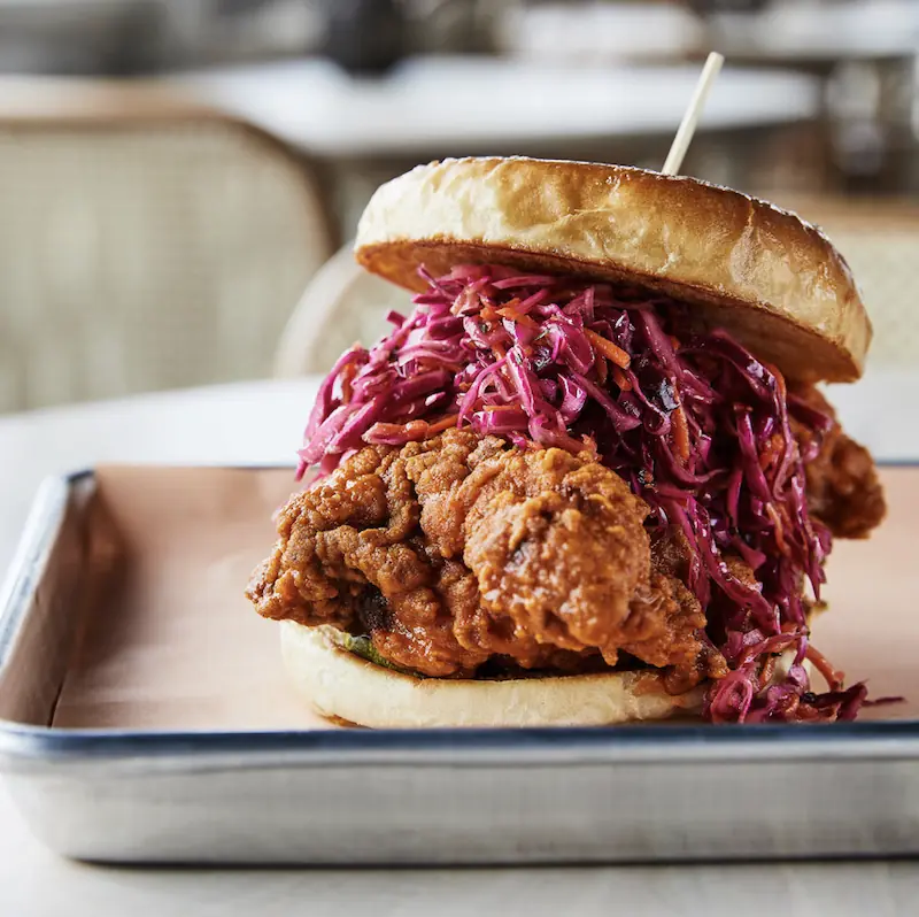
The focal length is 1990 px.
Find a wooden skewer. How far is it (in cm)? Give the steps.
Pixel: (693, 114)
Endpoints: (667, 174), (717, 53)
Apparent span = √((717 - 667)² + (174 - 53)²) = 131 px
True span ≈ 3.0 cm
Distance from the camera = focal length · true span / apparent span = 1990 · 3.0 / 131 = 45.6 cm
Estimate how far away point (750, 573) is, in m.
0.437
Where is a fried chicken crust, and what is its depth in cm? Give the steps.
Pixel: (479, 561)
Endpoints: (279, 533), (696, 602)
Apparent span = √((696 - 279)² + (602 - 533)²) = 423 px
True span ≈ 8.7 cm
Distance from the camera = focal length · true span / apparent span = 1990 · 8.7 / 423 = 40.9 cm
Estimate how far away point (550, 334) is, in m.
0.421
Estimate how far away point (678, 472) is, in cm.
42.6
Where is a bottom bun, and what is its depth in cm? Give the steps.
Pixel: (466, 700)
Endpoints: (287, 672), (697, 710)
Apparent span = √((697 - 287)² + (710 - 672)²) = 412 px
True span ≈ 8.6 cm
Distance from the camera = focal length · true span / apparent span = 1990 · 8.6 / 412 = 41.5 cm
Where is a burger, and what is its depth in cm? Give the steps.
Pixel: (578, 461)
Endpoints: (334, 718), (803, 222)
Apparent span = √((803 - 334)² + (718 - 222)²) = 683 px
True span ≈ 14.5 cm
Distance from the camera = focal length · true span / apparent span = 1990 · 14.5 / 683 = 42.2 cm
